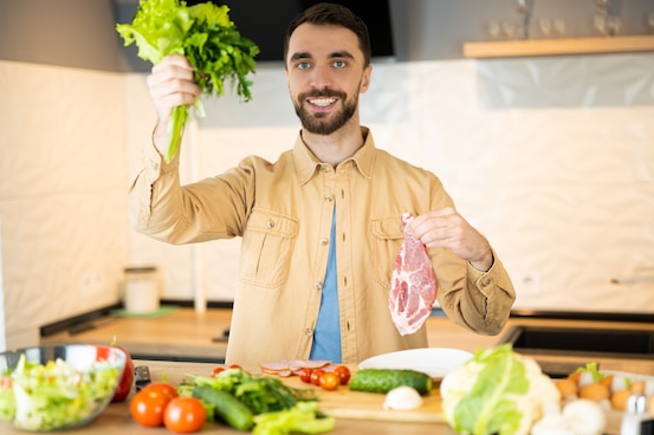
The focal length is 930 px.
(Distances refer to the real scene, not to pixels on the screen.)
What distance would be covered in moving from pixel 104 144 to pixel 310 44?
1.72 m

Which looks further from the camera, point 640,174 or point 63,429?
point 640,174

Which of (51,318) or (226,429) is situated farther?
(51,318)

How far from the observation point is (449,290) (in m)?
2.55

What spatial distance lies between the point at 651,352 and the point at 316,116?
69.5 inches

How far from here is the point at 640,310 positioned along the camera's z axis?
3788 mm

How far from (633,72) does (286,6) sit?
1405 mm

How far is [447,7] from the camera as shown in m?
3.87

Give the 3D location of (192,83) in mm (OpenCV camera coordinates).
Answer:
(-293, -292, 2033)

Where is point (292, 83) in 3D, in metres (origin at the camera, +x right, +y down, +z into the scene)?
(-0.10, -0.39, 2.75)

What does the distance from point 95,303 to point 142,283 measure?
22 cm

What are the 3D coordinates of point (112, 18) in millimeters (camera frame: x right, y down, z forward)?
(-962, -896, 4202)

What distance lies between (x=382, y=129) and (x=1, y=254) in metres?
1.62

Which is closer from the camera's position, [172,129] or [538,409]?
[538,409]

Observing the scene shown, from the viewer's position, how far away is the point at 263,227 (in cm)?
271

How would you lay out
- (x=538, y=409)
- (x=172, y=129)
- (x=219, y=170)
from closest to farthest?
(x=538, y=409), (x=172, y=129), (x=219, y=170)

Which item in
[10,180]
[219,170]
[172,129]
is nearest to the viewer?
[172,129]

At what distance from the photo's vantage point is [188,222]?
2.51 m

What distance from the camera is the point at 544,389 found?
1724 millimetres

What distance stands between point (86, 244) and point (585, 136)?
2151mm

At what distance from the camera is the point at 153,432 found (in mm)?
1795

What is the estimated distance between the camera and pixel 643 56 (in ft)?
12.1

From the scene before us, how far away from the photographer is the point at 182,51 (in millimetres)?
1994
